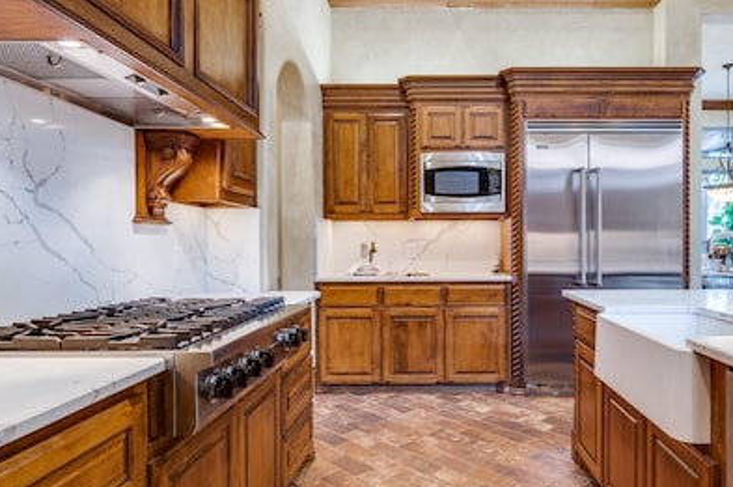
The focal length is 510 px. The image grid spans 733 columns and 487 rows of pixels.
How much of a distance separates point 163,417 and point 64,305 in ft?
2.69

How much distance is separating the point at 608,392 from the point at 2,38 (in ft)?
7.52

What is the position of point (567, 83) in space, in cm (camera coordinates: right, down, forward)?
(161, -127, 390)

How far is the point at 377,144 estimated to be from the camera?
4506mm

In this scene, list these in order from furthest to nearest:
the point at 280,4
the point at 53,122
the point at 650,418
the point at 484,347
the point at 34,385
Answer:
1. the point at 484,347
2. the point at 280,4
3. the point at 53,122
4. the point at 650,418
5. the point at 34,385

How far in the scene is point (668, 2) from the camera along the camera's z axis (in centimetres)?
422

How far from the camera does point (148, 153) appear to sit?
2.40 meters

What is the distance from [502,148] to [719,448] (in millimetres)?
3253

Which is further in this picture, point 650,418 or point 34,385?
point 650,418

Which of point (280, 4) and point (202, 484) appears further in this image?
point (280, 4)

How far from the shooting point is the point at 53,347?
1.43 m

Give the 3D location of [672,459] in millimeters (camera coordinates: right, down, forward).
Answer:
(969, 684, 1495)

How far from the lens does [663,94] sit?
3.84m

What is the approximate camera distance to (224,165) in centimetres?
252

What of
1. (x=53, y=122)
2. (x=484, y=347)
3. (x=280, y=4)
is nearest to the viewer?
(x=53, y=122)

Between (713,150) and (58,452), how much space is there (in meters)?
8.48

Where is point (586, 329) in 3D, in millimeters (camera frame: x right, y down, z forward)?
(1080, 418, 2372)

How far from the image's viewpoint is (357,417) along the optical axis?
3.56m

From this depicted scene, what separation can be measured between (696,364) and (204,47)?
6.16ft

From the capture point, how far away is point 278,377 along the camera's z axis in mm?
2219

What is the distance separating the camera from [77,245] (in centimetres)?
204

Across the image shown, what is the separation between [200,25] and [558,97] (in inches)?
117

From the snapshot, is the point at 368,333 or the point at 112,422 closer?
the point at 112,422
